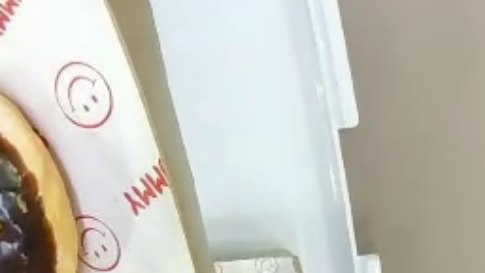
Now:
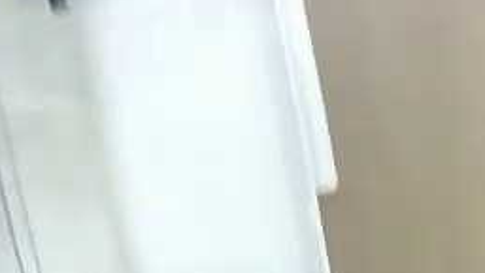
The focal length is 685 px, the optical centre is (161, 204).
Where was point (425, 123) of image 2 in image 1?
[438, 62]
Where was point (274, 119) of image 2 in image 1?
[295, 59]
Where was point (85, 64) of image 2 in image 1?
hidden
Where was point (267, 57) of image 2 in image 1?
out of view
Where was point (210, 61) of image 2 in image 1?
[232, 3]
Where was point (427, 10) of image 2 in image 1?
out of view
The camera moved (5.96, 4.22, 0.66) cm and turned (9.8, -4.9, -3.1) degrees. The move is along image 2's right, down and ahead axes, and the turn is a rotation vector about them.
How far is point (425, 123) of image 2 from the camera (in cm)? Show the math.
Match in image 1: (438, 62)
Lens distortion: too large to triangulate
Estimated depth: about 43.5 cm
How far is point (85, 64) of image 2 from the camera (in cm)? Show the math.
Match in image 1: hidden, so can't triangulate
Estimated depth: about 48.0 cm
